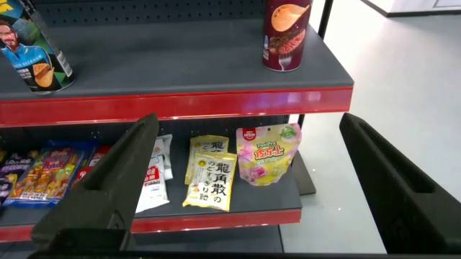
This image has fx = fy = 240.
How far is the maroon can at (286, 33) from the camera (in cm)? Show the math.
Real span ~ 6.2 cm
Endpoints: (264, 31), (304, 36)
Span in pixels = sqrt((304 - 264)**2 + (36 - 31)**2) = 40 px
Distance = focal length * real span / span in pixels = 240 * 6.2 / 40 = 37.2 cm
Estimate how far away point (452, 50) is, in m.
2.401
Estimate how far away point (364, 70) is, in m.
2.175
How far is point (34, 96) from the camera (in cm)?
34.6
